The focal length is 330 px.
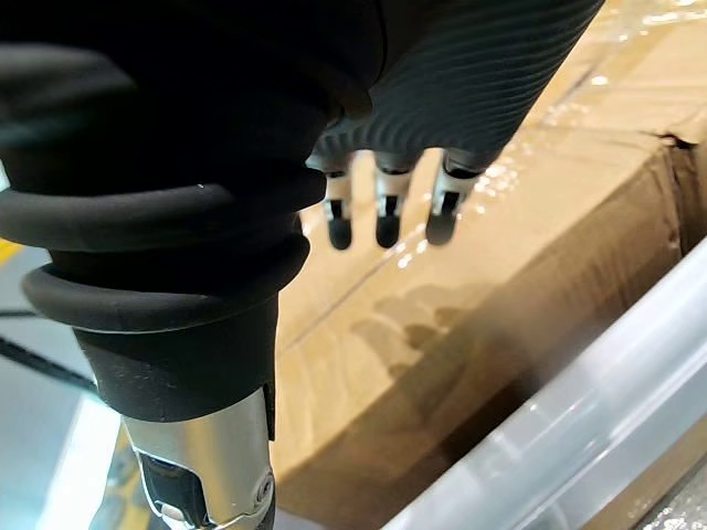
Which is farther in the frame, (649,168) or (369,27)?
(649,168)

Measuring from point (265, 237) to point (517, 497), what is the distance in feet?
0.461

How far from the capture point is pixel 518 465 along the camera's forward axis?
0.130 meters

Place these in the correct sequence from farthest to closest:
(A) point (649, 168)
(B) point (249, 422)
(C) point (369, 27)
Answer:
(A) point (649, 168) > (B) point (249, 422) > (C) point (369, 27)

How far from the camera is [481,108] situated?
80 mm

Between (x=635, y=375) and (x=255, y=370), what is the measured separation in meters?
0.139

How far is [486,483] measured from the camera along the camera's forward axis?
0.132 meters

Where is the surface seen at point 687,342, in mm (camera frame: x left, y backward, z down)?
(-126, -120, 23)

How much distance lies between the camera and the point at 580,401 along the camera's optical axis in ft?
0.419

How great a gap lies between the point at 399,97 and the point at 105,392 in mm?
89

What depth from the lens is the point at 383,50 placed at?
0.059 metres

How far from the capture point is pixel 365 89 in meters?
0.060

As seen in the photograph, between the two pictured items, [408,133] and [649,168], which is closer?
[408,133]

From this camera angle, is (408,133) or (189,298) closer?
(189,298)

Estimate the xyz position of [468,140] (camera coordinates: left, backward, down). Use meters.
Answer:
(-0.035, -0.093, -0.039)

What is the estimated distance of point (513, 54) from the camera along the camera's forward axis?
0.063 metres

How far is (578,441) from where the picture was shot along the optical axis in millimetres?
126

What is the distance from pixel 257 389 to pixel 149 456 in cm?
2.8

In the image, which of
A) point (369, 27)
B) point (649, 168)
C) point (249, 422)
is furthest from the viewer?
point (649, 168)

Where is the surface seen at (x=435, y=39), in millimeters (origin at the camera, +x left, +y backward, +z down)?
(-17, -60, -44)

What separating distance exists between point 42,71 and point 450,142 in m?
0.088

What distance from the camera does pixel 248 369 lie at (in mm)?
68
